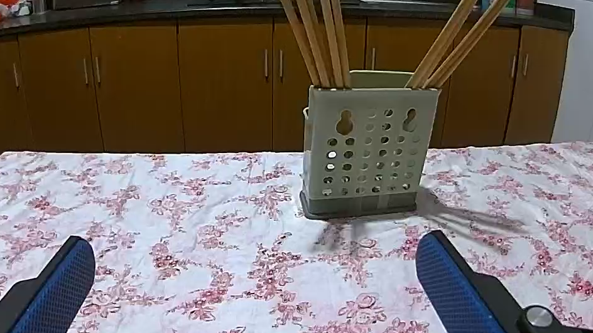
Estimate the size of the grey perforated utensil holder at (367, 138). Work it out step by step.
Real size ~ 15.8 cm
Edges: (366, 215), (373, 70)
Apparent size = sqrt((373 - 366)**2 + (215 - 70)**2) = 145 px
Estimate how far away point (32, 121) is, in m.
1.618
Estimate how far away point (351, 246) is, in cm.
35.5
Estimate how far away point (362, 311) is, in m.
0.275
